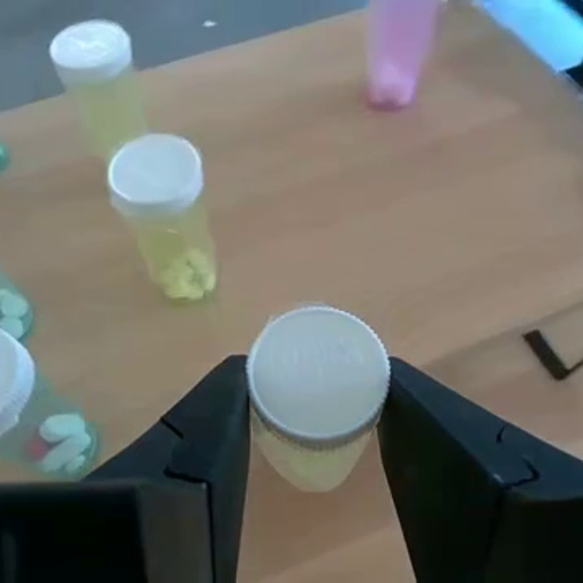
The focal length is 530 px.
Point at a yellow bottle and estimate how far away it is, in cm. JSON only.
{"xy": [319, 381], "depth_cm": 9.5}
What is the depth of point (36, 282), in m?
0.20
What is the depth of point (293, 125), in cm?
24.3
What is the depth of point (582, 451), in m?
0.31
